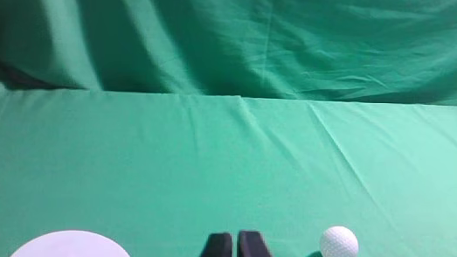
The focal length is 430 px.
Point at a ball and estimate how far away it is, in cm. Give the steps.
Pixel: (339, 242)
Opposite edges: (320, 246), (357, 246)
Size in pixels = 357 - 320 = 37 px
Real size ≈ 3.7 cm
Distance = focal length * real size / size in pixels = 430 * 3.7 / 37 = 43.0 cm
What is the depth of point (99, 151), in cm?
57.8
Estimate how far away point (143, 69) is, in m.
0.74
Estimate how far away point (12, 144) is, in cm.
56.6
